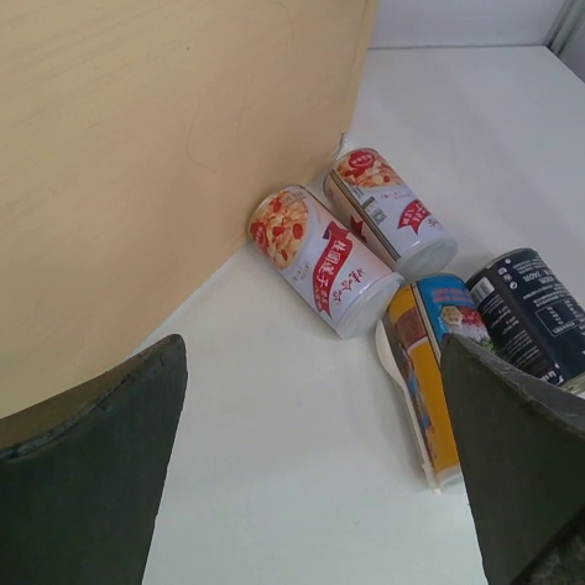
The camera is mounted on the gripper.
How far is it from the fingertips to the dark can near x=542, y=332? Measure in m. 0.252
